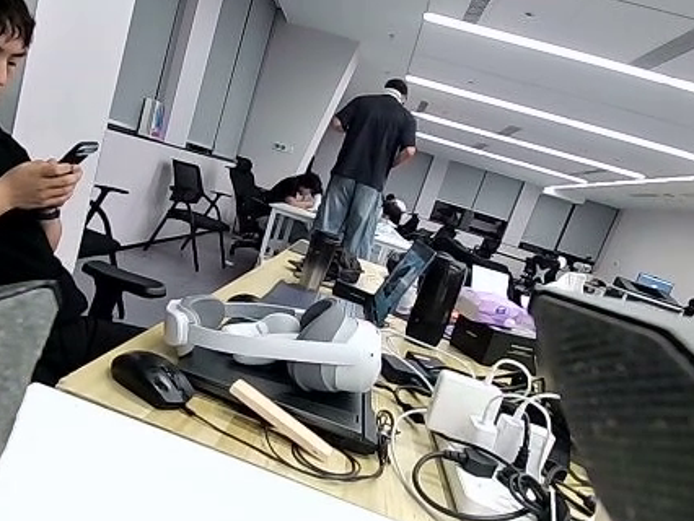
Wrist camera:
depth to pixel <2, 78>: 857mm
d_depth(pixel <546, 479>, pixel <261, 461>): 116mm
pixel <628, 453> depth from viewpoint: 67mm
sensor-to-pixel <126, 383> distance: 517mm
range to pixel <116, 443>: 414mm
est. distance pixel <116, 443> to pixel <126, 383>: 113mm
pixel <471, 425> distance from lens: 614mm
